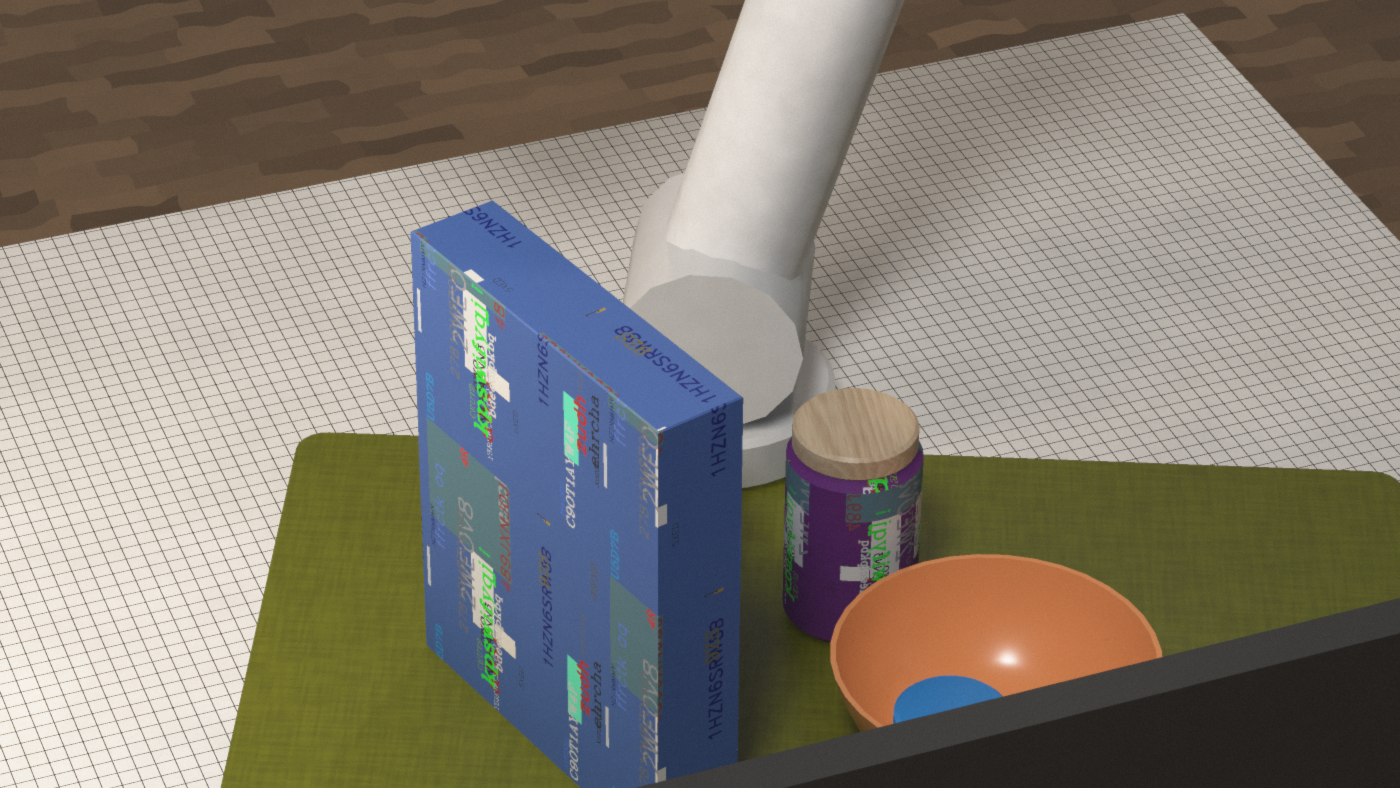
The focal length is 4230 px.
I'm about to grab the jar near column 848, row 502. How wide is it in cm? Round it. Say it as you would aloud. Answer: seven centimetres
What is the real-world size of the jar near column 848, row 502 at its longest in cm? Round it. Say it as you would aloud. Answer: twelve centimetres
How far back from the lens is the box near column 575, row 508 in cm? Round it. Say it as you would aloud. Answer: two hundred ten centimetres
